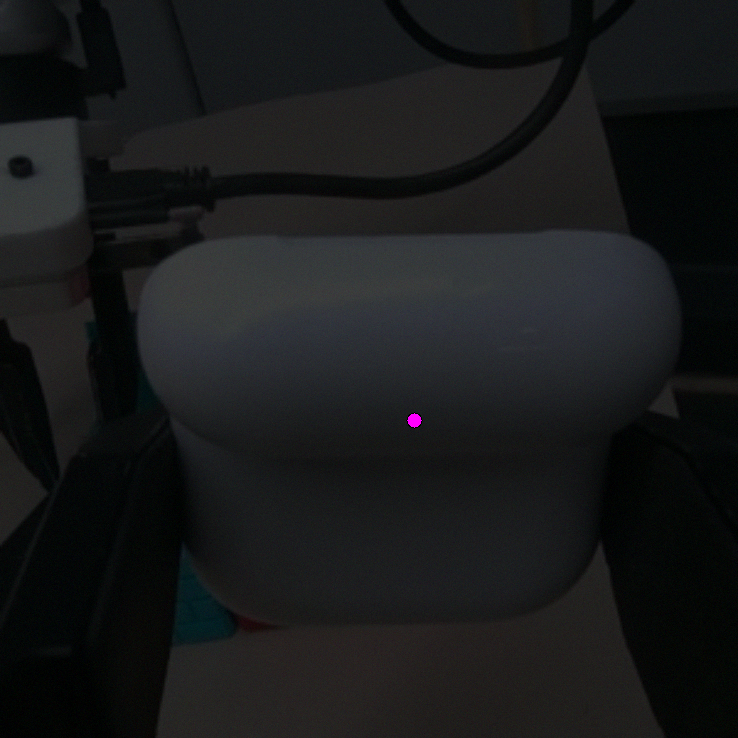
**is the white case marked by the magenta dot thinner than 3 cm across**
No.

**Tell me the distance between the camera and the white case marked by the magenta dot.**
7.5 cm from the camera.

